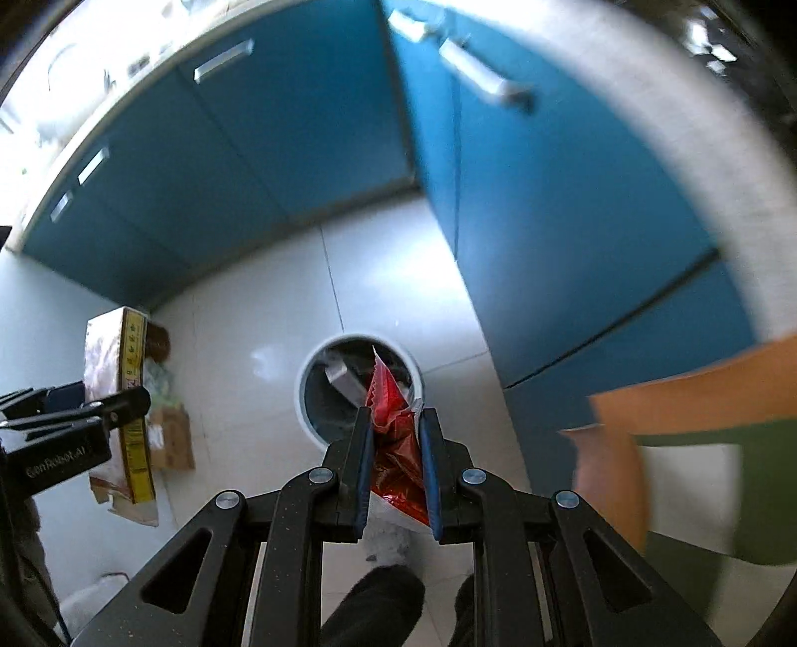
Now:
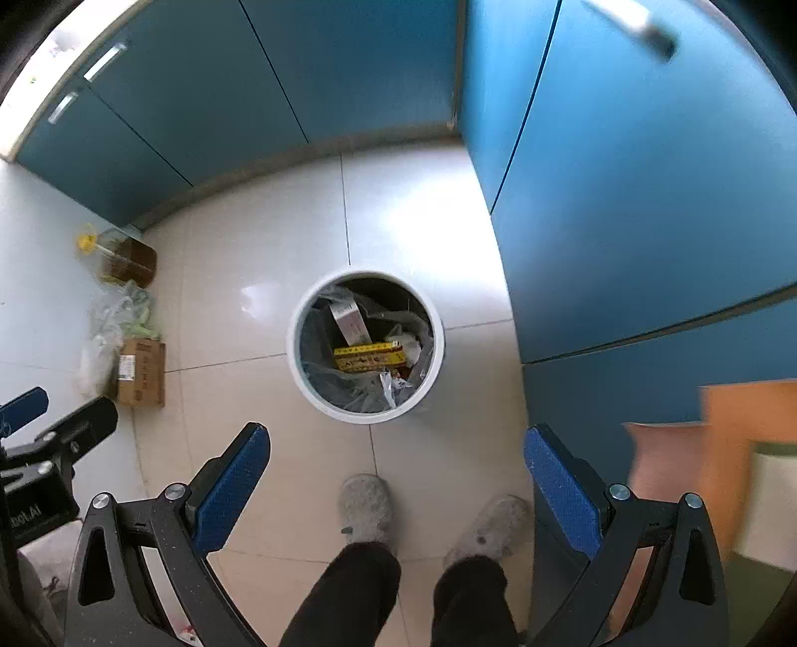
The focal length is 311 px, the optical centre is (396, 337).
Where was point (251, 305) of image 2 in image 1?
[261, 369]
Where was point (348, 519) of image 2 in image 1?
[372, 549]
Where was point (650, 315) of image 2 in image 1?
[567, 339]
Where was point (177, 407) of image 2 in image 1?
[205, 469]
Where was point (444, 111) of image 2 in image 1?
[401, 168]
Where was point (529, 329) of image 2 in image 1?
[502, 357]
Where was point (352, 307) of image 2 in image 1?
[343, 369]
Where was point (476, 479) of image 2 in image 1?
hidden
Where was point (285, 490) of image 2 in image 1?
hidden
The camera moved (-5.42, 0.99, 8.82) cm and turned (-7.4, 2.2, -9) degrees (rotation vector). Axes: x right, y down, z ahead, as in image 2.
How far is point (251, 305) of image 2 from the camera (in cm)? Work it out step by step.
Same point in image 1: (261, 369)
Lens distortion: too large to triangulate
Depth by eye ≈ 77.2 cm
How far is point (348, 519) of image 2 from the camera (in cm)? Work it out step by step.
Same point in image 1: (372, 549)
Lens distortion: too large to triangulate
Depth by eye ≈ 61.7 cm
